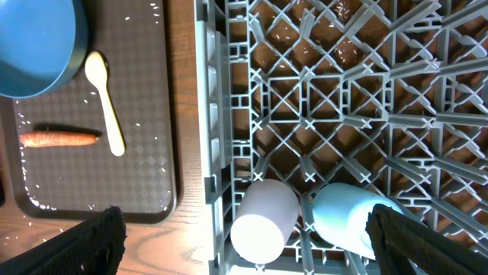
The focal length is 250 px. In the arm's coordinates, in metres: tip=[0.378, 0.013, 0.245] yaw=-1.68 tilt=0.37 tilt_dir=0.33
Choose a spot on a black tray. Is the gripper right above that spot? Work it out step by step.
Black tray: pixel (80, 180)
Going straight down, the gripper lands at: (272, 145)
Offset right in the picture ≈ -0.313 m
Offset up in the picture ≈ -0.069 m
Picture right, in the arm's axes = (cos(yaw), sin(yaw)) = (cos(-1.68), sin(-1.68)) = (-0.109, -0.994)
Picture up, in the arm's axes = (-sin(yaw), cos(yaw)) = (0.994, -0.109)
Move = offset right · picture right + offset up · picture up = -0.313 · (-0.109, -0.994) + (-0.069) · (0.994, -0.109) = (-0.034, 0.319) m
New position = tip + move = (0.378, 0.013) + (-0.034, 0.319) = (0.344, 0.332) m
Distance to move = √((-0.034)² + 0.319²) = 0.321 m
Lined up (within 0.02 m)? 0.321 ≥ 0.02, so no
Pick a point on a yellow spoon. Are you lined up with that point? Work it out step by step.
Yellow spoon: pixel (95, 69)
Going straight down, the gripper lands at: (272, 145)
Offset right in the picture ≈ -0.263 m
Offset up in the picture ≈ 0.107 m
Picture right, in the arm's axes = (cos(yaw), sin(yaw)) = (cos(-1.68), sin(-1.68)) = (-0.109, -0.994)
Picture up, in the arm's axes = (-sin(yaw), cos(yaw)) = (0.994, -0.109)
Move = offset right · picture right + offset up · picture up = -0.263 · (-0.109, -0.994) + 0.107 · (0.994, -0.109) = (0.135, 0.250) m
New position = tip + move = (0.378, 0.013) + (0.135, 0.250) = (0.513, 0.263) m
Distance to move = √(0.135² + 0.250²) = 0.284 m
Lined up (within 0.02 m)? 0.284 ≥ 0.02, so no
